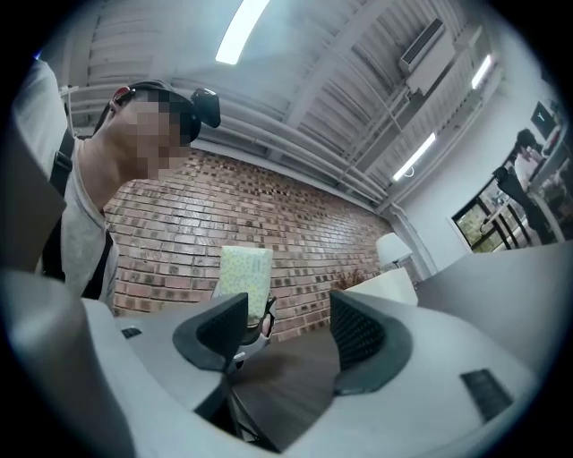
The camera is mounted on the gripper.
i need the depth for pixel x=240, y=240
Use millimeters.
808
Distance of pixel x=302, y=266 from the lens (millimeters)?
919
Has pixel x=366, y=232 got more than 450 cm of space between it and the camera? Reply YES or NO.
NO.
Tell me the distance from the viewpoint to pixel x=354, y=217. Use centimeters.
197.4
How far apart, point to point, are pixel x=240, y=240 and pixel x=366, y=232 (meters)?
1.826
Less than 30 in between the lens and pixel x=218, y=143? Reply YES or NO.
NO.
